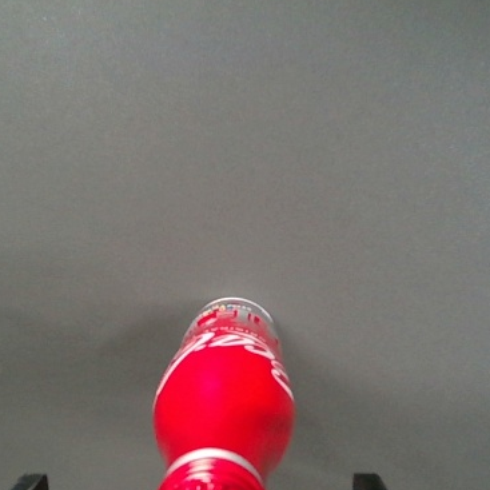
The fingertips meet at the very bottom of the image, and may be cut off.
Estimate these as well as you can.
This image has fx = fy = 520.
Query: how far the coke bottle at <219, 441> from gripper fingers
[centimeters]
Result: 1.4
